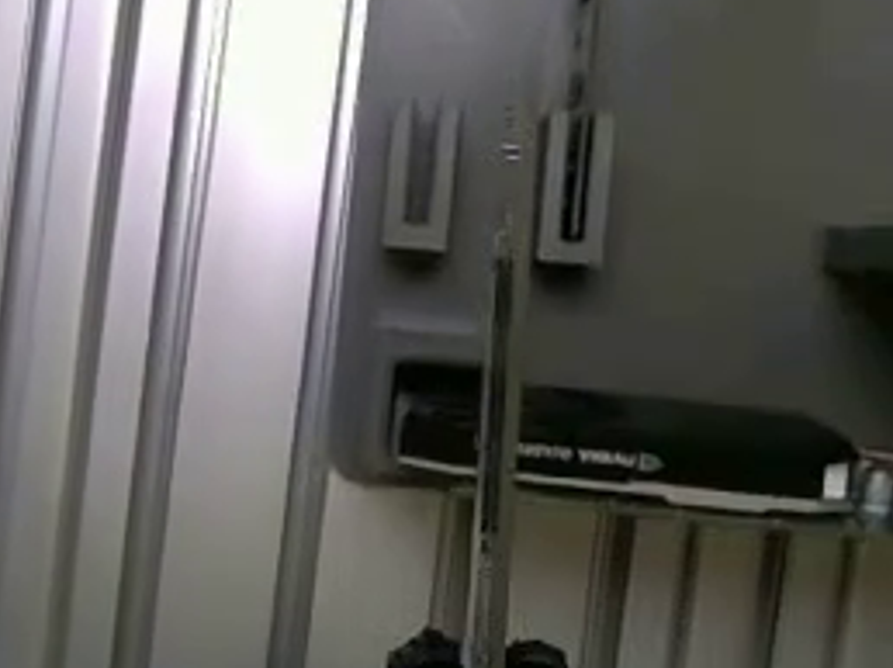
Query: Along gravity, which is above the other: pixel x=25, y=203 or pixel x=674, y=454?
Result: Pixel x=674, y=454
